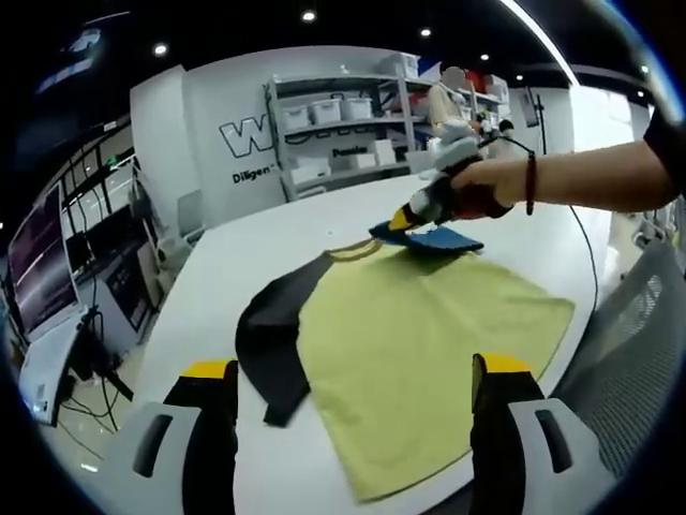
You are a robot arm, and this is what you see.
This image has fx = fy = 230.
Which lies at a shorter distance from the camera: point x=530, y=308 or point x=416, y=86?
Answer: point x=530, y=308
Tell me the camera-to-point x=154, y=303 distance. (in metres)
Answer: 1.76
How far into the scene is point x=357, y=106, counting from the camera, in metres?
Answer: 2.02
